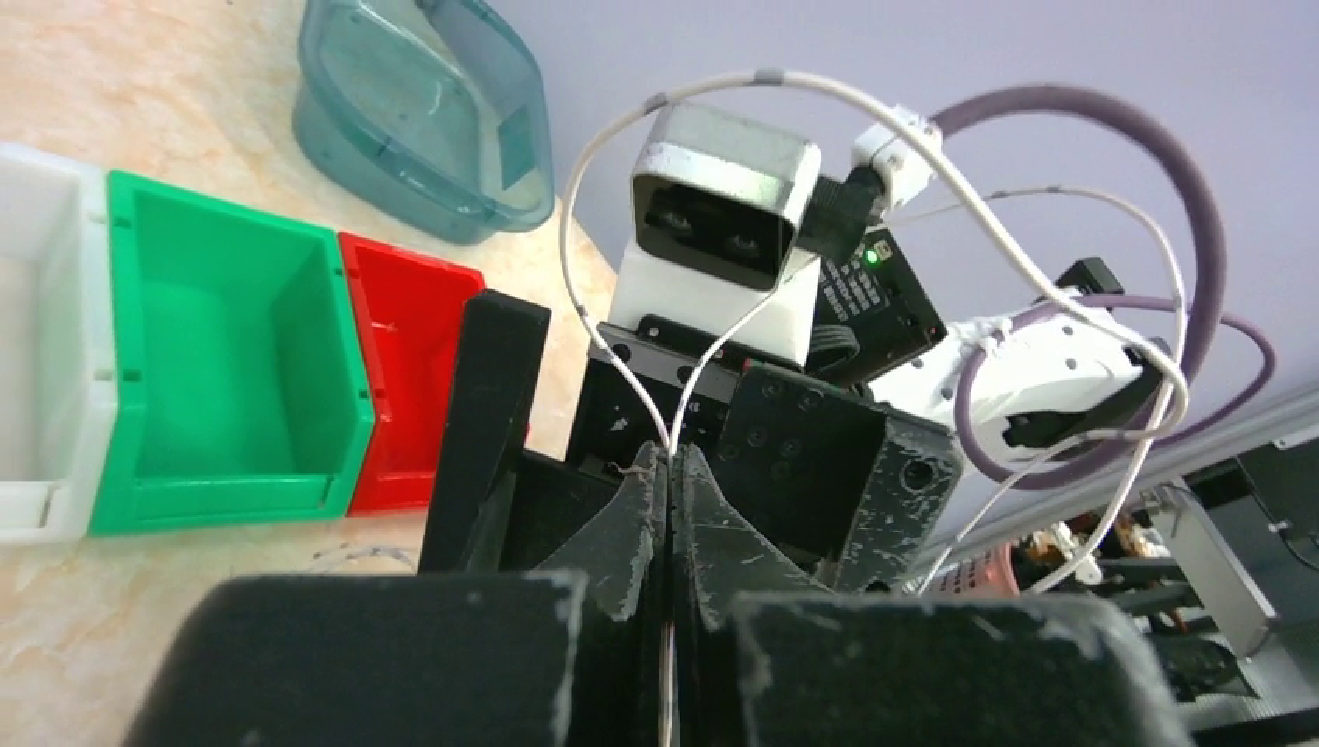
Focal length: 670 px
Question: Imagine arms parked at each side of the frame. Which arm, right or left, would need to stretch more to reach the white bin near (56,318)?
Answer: right

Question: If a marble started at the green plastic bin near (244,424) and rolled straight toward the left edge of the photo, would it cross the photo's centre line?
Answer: no

